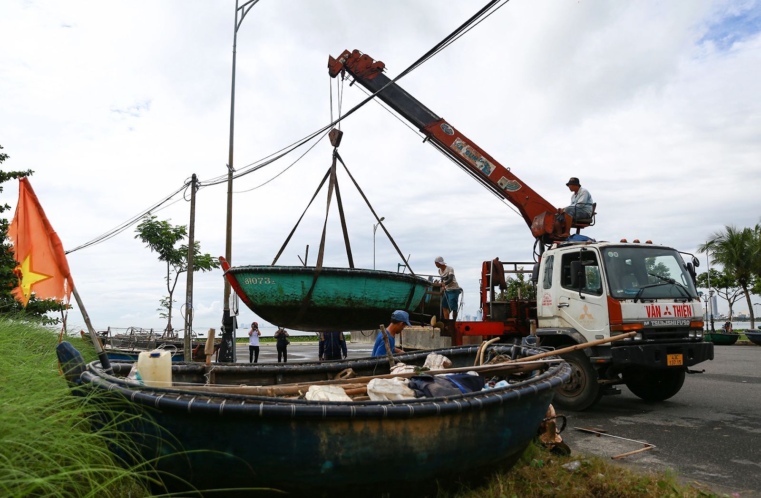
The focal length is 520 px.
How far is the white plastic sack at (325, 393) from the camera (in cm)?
373.8
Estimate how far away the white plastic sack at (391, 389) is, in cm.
376.2
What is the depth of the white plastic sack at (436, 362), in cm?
523.0
